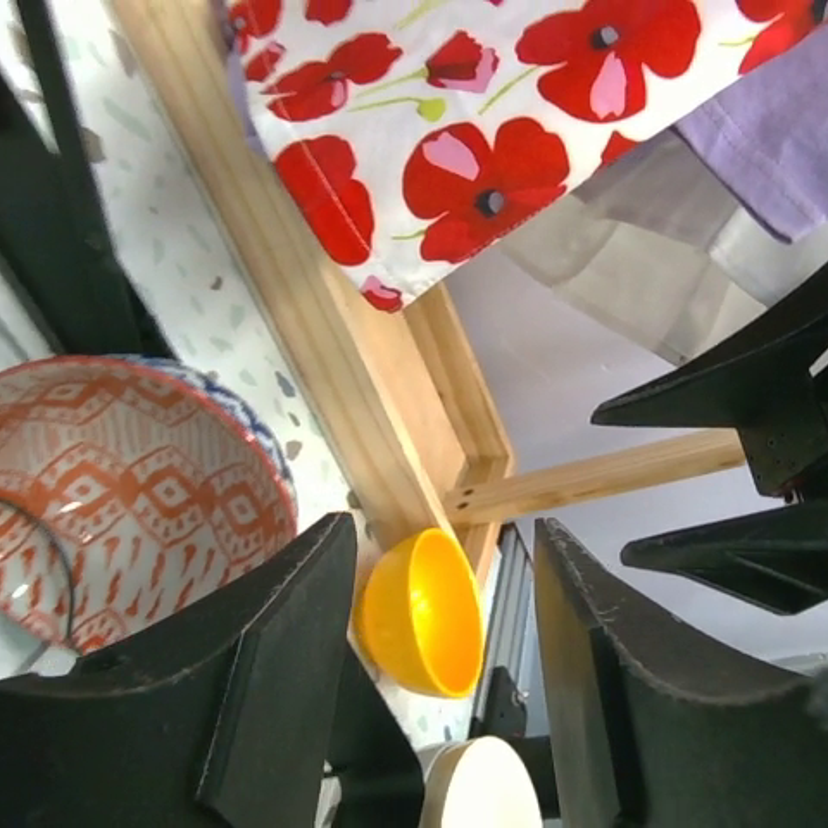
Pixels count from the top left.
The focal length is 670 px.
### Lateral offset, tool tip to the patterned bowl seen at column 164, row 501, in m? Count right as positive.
-0.110

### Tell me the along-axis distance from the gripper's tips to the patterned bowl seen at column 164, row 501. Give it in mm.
65

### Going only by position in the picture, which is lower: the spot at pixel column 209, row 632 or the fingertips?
The spot at pixel column 209, row 632.

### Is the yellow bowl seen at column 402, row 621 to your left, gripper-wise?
Yes.

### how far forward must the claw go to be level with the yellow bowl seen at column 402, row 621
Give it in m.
0.101

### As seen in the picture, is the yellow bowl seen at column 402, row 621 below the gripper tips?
Yes.

